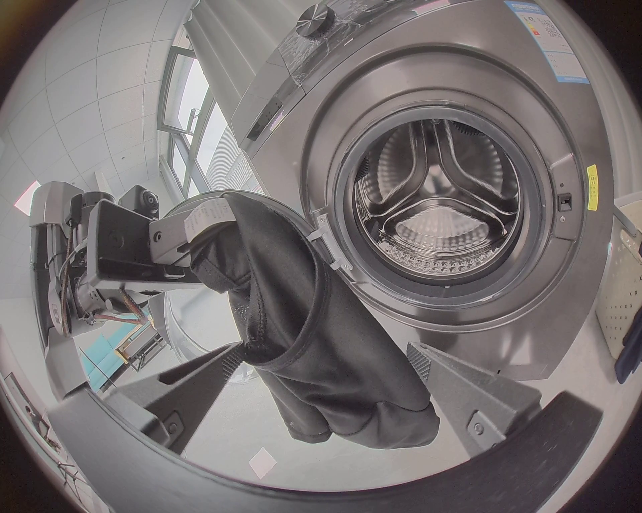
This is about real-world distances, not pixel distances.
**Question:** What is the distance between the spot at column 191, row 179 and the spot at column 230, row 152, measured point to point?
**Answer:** It comes to 118.7 cm.

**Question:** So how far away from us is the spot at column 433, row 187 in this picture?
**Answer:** Approximately 40.6 cm.

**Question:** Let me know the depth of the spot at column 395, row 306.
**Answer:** Its depth is about 35.6 cm.

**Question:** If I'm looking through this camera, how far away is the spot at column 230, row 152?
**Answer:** Maybe 152.9 cm.

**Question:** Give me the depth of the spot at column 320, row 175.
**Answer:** About 28.3 cm from the camera.

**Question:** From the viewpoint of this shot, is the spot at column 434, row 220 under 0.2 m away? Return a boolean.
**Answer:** False

